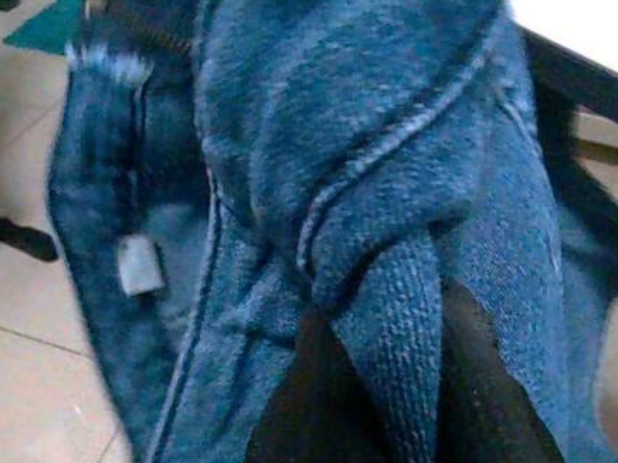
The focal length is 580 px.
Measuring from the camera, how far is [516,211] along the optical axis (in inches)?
4.42

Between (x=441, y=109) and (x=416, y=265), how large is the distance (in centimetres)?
2.0

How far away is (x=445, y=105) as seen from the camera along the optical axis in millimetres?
71

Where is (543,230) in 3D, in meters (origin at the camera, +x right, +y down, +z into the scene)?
(0.049, 0.000, 0.117)

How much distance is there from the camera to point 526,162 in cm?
11.6

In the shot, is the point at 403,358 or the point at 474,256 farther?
the point at 474,256

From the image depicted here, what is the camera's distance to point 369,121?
0.229 ft

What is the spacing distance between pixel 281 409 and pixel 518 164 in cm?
7.6

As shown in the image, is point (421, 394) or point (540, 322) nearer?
point (421, 394)

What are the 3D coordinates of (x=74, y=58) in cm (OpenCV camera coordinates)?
(-6.8, -5.0, 17.1)

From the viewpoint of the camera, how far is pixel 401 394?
2.41 inches

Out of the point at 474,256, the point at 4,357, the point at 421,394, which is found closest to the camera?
the point at 421,394

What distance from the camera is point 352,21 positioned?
0.071 meters

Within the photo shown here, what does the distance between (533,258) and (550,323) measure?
0.014 m

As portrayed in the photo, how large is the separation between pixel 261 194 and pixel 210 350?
0.054 m

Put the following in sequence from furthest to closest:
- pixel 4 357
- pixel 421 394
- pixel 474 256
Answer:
1. pixel 4 357
2. pixel 474 256
3. pixel 421 394

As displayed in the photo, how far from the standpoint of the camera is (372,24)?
0.071 meters

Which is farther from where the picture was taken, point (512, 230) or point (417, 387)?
point (512, 230)

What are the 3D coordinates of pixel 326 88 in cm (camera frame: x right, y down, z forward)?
(0.2, -1.8, 7.1)

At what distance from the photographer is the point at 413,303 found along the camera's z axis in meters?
0.064

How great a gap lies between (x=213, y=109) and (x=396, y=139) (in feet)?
0.108

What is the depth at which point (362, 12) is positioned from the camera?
0.071 meters

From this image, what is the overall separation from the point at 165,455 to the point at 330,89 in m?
0.091
